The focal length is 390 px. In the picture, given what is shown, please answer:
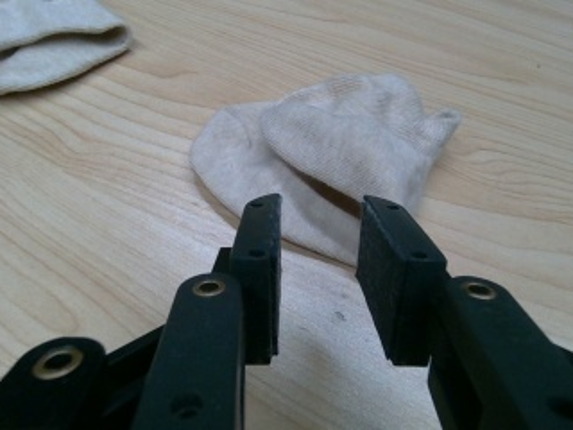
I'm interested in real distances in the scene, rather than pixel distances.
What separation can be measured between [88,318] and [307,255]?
7.9cm

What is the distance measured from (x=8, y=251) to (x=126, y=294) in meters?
0.048

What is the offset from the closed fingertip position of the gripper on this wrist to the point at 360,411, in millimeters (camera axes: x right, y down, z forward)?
(13, 52, 6)

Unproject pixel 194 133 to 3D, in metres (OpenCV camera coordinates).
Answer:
(-0.043, -0.038, 0.182)

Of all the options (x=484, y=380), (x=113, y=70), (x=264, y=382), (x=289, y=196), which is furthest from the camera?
(x=113, y=70)

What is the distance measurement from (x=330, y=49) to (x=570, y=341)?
18.7cm

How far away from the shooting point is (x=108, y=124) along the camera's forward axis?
181 millimetres

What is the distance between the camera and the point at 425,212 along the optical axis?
165 mm

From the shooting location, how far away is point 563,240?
0.162m

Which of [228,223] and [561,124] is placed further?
[561,124]

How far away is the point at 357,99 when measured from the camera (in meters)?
0.167

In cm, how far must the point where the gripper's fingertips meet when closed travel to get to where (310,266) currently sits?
3.5

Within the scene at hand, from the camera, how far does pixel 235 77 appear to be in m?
0.208

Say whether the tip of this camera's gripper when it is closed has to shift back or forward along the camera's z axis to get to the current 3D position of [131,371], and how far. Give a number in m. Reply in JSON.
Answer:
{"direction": "back", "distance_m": 0.045}

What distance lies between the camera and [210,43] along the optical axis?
22.4cm

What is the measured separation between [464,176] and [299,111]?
8.5cm

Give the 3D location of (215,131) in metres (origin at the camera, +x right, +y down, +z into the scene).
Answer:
(-0.031, -0.037, 0.172)

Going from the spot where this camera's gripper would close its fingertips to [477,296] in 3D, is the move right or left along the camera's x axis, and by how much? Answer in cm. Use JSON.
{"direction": "right", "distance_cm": 2.4}

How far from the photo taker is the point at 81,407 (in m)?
0.052

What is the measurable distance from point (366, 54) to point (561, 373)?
214 mm

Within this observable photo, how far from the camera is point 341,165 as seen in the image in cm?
14.1

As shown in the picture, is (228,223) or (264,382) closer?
(264,382)

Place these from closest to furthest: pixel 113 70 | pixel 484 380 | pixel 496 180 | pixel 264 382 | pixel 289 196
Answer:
pixel 484 380
pixel 264 382
pixel 289 196
pixel 496 180
pixel 113 70

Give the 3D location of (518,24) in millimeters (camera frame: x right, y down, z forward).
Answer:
(160, -132, 266)

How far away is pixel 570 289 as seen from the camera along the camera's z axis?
5.86 inches

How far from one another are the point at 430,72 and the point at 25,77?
21.2 cm

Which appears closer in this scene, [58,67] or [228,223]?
[228,223]
